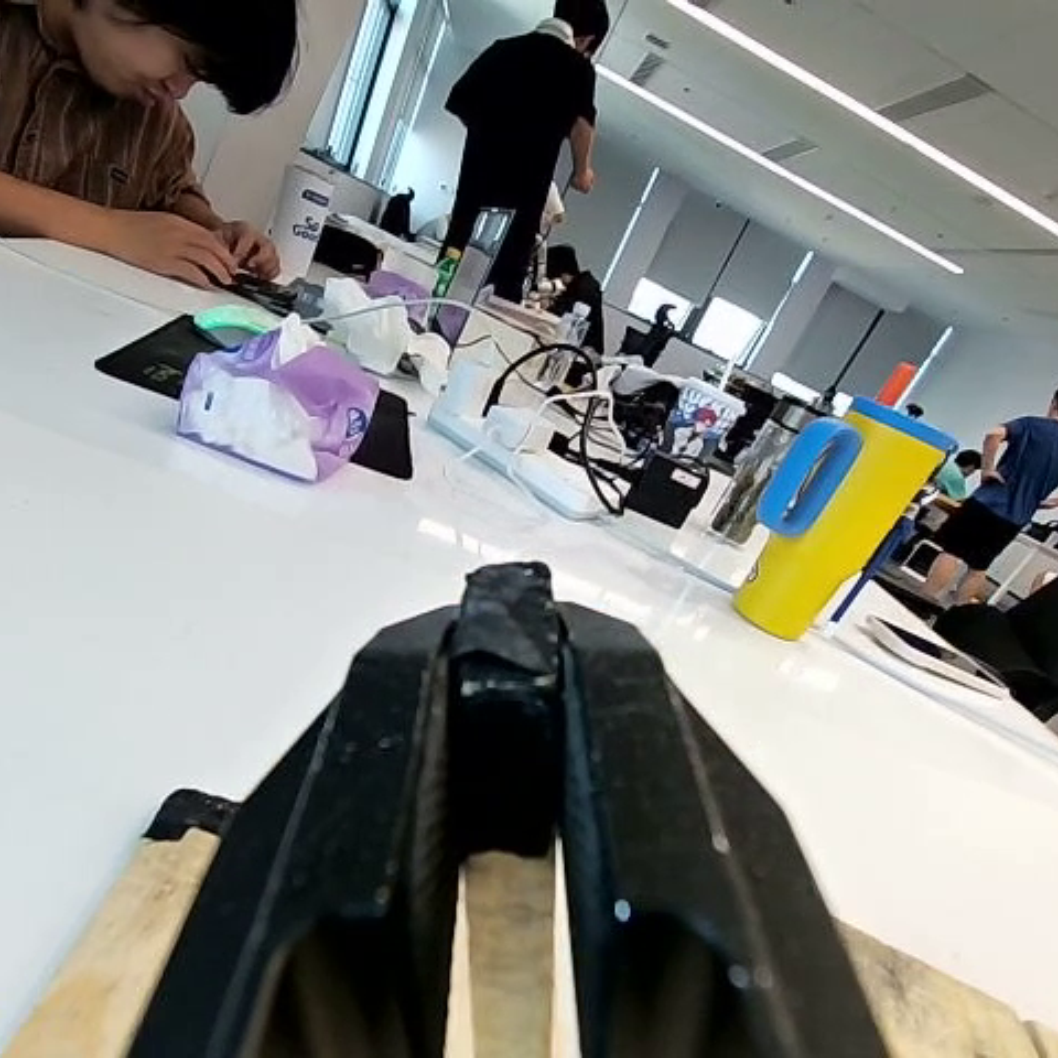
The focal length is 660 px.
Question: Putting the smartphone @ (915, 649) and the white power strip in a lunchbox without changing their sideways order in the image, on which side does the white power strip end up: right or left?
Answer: Left

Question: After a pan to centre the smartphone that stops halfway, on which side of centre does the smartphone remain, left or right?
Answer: Right

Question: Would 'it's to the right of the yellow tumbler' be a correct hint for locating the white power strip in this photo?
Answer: No

